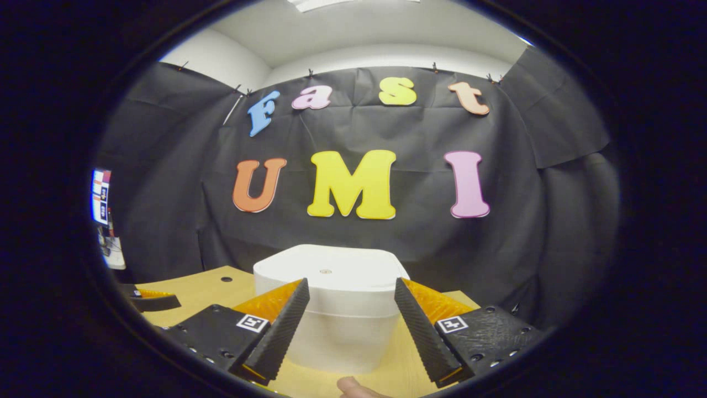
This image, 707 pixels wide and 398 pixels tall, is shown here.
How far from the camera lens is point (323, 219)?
70.7 cm

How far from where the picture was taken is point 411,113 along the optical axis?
690 mm

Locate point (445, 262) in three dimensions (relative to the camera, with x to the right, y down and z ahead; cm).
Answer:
(34.8, 25.7, 59.4)

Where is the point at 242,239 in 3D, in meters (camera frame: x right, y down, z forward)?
(-0.570, 0.197, 0.734)

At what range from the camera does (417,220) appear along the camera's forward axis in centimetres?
63.1

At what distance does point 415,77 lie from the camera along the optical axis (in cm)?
70.0

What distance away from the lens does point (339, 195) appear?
2.310ft

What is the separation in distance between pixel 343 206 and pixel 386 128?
43.2cm

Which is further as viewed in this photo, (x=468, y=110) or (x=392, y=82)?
(x=392, y=82)

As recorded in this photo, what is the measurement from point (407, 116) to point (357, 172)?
0.39m

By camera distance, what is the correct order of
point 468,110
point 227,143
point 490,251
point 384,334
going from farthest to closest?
1. point 227,143
2. point 468,110
3. point 490,251
4. point 384,334

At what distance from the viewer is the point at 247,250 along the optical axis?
0.73m

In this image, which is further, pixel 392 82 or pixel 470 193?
pixel 392 82

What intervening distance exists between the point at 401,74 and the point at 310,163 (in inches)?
30.94

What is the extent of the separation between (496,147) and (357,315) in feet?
2.74

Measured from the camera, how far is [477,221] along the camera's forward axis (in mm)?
563

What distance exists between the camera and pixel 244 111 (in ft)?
2.84

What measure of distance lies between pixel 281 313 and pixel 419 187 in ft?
2.14

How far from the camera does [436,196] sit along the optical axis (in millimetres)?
621

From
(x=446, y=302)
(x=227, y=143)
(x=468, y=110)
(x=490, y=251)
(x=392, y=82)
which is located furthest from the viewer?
(x=227, y=143)

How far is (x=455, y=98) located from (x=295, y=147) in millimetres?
855

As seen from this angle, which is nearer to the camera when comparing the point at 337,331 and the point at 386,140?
the point at 337,331

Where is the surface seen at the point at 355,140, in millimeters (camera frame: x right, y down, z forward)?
(-2, -316, 721)
